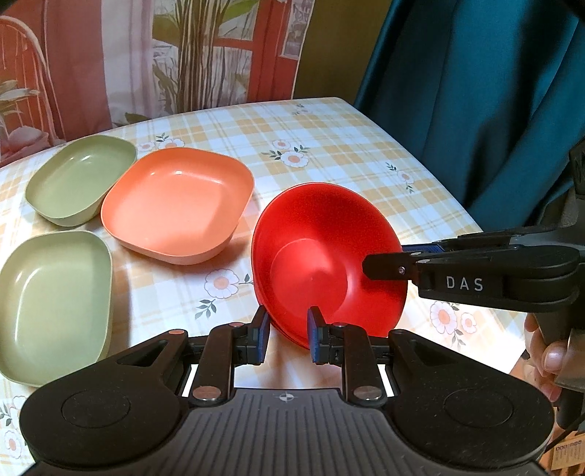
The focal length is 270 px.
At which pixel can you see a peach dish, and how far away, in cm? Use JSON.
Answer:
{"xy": [179, 209], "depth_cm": 27.7}

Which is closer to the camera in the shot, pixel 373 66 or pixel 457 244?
pixel 457 244

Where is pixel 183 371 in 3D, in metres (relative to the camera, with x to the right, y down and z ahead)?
(-0.036, 0.043, 0.083)

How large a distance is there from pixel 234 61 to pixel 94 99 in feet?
0.93

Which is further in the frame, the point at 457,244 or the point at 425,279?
the point at 457,244

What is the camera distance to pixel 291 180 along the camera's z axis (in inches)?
13.41

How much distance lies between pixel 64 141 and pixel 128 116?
0.15m

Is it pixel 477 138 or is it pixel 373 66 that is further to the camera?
pixel 373 66

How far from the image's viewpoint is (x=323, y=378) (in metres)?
0.20

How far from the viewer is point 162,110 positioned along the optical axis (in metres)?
0.47

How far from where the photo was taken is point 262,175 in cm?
33.7

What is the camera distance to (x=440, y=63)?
0.34 metres

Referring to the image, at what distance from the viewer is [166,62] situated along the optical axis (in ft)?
1.25

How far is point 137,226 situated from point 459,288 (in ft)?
0.92

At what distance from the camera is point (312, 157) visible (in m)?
0.38

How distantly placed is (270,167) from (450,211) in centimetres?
28.5

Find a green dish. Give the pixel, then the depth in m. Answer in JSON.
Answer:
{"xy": [79, 179], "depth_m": 0.275}

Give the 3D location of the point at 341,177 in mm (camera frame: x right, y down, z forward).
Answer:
(75, -95, 364)

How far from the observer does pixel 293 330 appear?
0.17 m

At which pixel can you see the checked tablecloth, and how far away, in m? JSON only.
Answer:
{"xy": [329, 147], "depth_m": 0.409}
